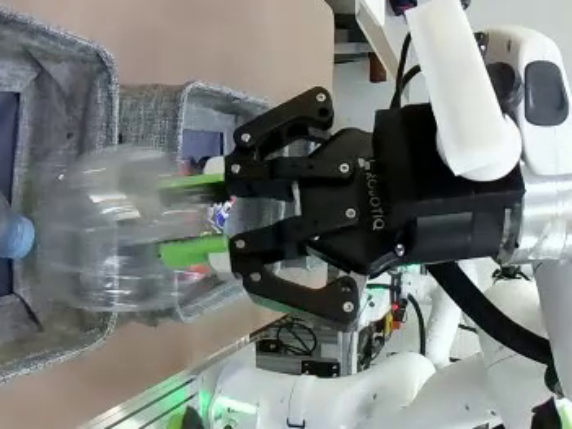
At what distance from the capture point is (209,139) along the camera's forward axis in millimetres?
723

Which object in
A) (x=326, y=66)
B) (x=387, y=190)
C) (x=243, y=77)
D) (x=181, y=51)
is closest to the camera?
(x=387, y=190)

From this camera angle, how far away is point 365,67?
12.387 feet

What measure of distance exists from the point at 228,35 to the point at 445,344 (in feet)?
5.120

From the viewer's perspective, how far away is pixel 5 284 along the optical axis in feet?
1.373

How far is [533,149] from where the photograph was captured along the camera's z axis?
259mm

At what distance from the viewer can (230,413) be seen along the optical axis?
1.015 meters

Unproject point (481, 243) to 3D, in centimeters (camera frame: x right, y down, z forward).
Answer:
(9.8, 1.4, 28.7)

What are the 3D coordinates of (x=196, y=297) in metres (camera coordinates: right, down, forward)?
(-0.092, 0.084, 0.596)

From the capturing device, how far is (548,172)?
263 mm

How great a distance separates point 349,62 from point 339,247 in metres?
3.678

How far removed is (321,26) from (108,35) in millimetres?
684

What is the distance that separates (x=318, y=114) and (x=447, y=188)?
0.302ft

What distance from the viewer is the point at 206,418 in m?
1.004

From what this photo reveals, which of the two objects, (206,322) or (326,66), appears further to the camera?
(326,66)

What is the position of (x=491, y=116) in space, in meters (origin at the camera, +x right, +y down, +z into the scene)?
(0.079, -0.039, 0.218)

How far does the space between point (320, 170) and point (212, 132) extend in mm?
445

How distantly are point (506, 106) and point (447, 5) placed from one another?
2.33 inches

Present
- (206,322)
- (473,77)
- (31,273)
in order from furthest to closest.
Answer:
(206,322) > (31,273) > (473,77)

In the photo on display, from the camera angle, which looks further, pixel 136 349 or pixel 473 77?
pixel 136 349

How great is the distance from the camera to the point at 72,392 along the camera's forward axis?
19.60 inches

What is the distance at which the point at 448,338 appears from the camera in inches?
79.45

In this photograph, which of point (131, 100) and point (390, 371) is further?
point (390, 371)
